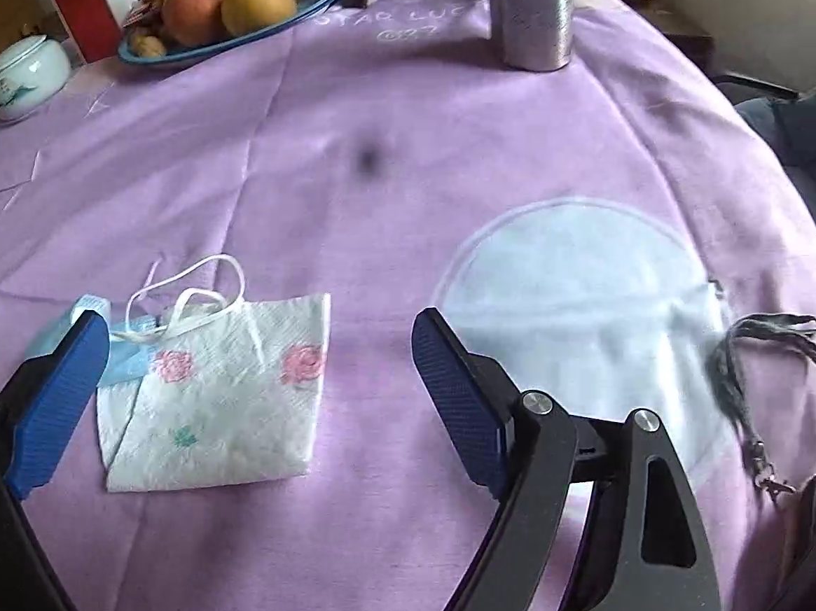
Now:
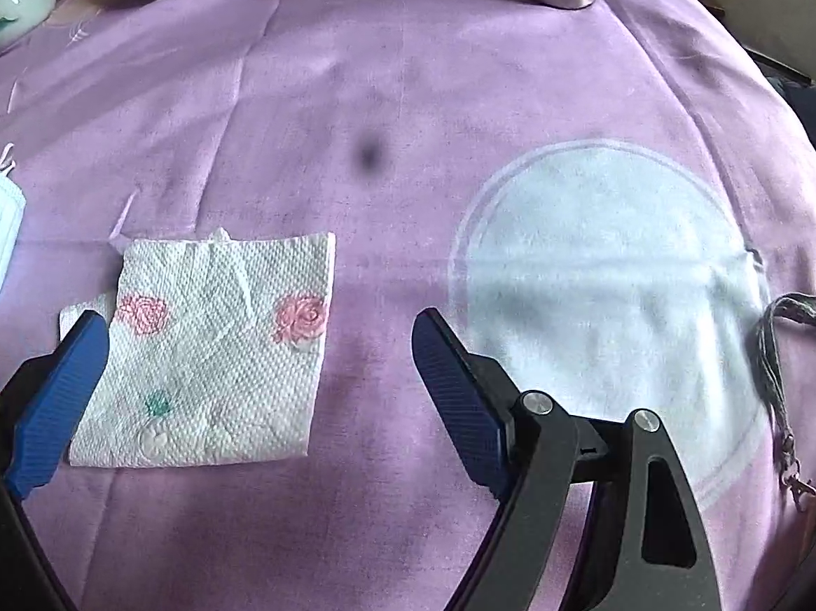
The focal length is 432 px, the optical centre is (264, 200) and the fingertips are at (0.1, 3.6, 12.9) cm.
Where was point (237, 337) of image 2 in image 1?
[250, 381]
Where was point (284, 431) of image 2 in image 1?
[291, 454]
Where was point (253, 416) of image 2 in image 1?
[266, 443]
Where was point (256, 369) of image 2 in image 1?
[267, 405]
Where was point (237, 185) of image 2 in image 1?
[248, 254]
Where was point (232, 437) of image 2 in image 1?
[248, 460]
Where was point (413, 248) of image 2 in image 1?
[397, 304]
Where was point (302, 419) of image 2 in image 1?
[306, 444]
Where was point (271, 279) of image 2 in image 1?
[278, 333]
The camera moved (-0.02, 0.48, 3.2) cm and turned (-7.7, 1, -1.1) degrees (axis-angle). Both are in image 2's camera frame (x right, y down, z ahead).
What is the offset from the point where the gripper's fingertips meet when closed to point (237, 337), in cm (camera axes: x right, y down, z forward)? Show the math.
In image 1: (250, 381)
Lens distortion: too large to triangulate
Depth ≈ 13.6 cm
Right of the camera ≈ -0.9 cm
Down from the camera ≈ 4.5 cm
Offset = (right, down, depth) - fingertips = (-0.9, 4.5, 13.6) - (0.1, 3.6, 12.9) = (-1.0, 0.9, 0.7) cm
Between the fingers? yes
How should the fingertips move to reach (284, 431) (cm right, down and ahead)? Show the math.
In image 1: (291, 454)
Lens distortion: too large to triangulate
Depth ≈ 11.0 cm
Right of the camera ≈ 0.6 cm
Down from the camera ≈ 6.6 cm
Offset = (right, down, depth) - fingertips = (0.6, 6.6, 11.0) - (0.1, 3.6, 12.9) = (0.5, 3.0, -1.9) cm
Between the fingers? no
